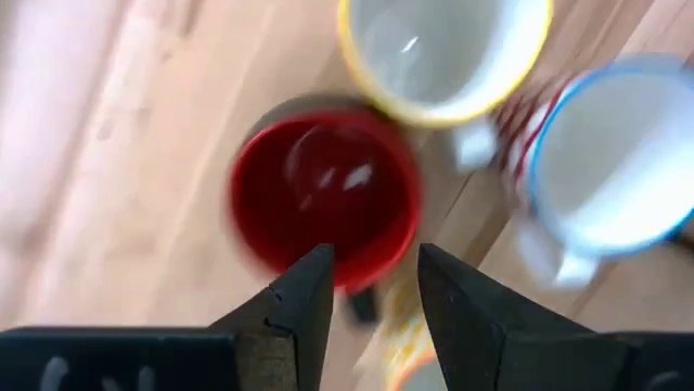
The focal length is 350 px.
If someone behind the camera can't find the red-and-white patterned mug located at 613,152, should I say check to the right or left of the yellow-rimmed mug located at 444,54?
right
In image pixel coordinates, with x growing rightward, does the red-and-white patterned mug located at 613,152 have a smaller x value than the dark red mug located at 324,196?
no
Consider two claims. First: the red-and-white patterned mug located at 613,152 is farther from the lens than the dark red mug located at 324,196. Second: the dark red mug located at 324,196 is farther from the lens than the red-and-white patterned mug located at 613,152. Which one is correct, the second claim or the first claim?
the second claim
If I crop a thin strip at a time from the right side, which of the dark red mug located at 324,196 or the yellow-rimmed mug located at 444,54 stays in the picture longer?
the dark red mug
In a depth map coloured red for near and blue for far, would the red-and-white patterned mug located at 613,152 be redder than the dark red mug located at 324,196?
yes
